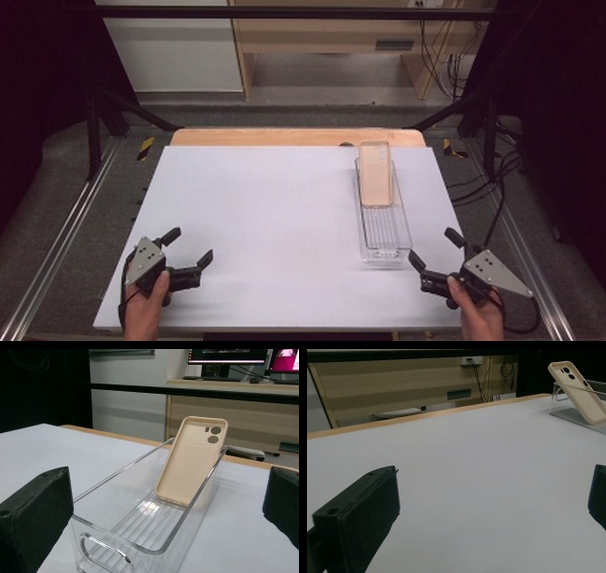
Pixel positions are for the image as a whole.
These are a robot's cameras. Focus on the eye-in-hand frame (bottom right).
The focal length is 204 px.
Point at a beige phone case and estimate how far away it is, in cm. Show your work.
Location: (578, 390)
Opposite edges: (556, 362), (602, 422)
Apparent size = √((602 - 556)² + (422 - 362)²) = 76 px
Real size ≈ 17.3 cm
Distance from the camera = focal length · real size / apparent size = 204 · 17.3 / 76 = 46.4 cm
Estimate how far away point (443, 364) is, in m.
1.437
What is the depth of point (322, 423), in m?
1.211
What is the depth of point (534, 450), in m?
0.332
